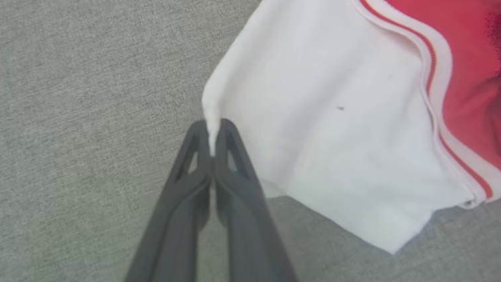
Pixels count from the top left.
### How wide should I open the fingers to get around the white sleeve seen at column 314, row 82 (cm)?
11.9 cm

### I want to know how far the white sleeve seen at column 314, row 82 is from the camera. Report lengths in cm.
14.9 cm

